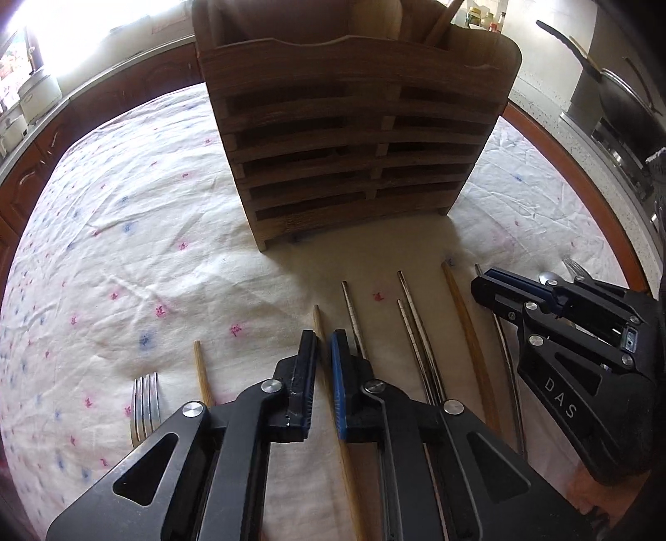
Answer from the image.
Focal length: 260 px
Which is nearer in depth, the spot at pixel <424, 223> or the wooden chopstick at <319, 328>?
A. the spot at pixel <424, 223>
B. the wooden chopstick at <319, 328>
B
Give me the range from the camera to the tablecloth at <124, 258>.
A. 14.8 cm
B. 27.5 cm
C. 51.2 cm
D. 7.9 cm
A
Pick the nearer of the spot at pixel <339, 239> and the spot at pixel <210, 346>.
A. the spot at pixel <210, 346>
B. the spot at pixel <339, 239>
A
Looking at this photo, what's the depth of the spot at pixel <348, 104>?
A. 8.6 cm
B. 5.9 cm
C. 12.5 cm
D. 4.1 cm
A
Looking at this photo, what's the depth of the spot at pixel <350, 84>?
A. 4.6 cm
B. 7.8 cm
B
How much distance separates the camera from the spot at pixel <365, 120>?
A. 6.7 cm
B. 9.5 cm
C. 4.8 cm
B
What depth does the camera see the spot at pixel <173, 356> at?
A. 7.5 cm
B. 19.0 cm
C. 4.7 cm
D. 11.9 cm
D
